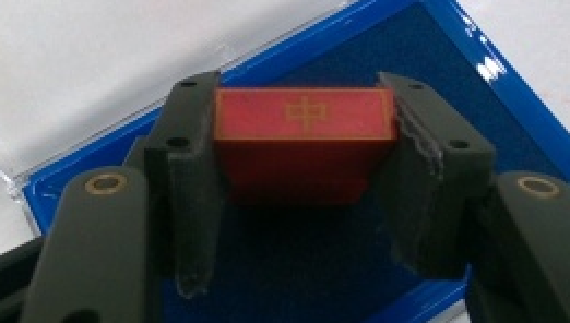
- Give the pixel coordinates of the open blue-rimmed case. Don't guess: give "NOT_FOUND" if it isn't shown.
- (503, 103)
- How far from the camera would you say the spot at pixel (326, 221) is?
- 4.8in
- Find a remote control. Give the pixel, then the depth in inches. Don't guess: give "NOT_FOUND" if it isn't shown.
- NOT_FOUND
